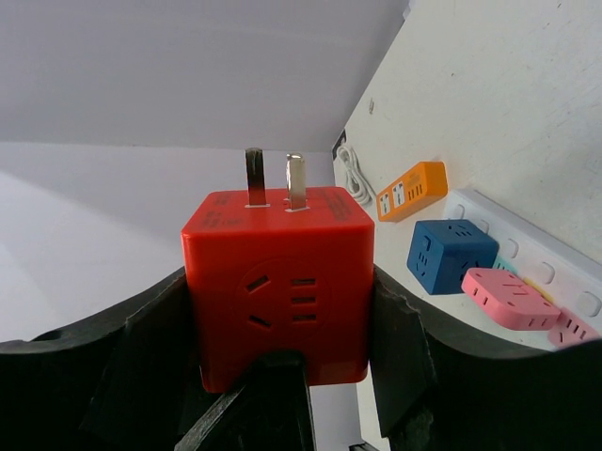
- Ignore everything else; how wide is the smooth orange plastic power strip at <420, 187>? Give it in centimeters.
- 5.5 cm
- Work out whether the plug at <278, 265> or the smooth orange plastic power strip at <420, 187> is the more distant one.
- The smooth orange plastic power strip
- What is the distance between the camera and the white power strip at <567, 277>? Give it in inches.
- 11.2 in
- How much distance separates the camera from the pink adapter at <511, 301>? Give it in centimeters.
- 28.4 cm
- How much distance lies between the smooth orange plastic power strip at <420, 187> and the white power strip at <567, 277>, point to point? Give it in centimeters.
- 23.5 cm
